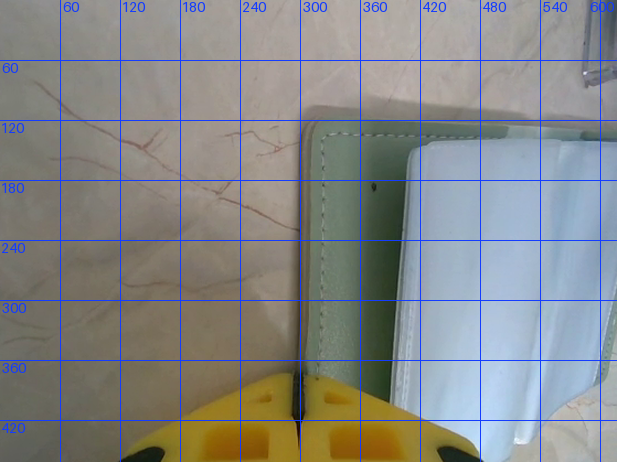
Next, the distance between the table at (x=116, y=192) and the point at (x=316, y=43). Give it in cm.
4.5 cm

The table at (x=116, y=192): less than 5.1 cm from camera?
nope

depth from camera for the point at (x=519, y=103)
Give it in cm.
12.1 cm

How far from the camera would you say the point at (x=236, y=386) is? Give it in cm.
8.6 cm

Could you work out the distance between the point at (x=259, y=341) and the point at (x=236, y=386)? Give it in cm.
1.0 cm

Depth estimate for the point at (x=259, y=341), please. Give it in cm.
8.7 cm

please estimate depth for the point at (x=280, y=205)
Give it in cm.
8.3 cm

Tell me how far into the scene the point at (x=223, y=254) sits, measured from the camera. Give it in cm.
7.8 cm

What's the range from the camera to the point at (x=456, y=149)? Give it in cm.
8.9 cm

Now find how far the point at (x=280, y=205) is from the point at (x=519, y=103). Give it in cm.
8.0 cm

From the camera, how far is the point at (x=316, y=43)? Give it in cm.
8.1 cm

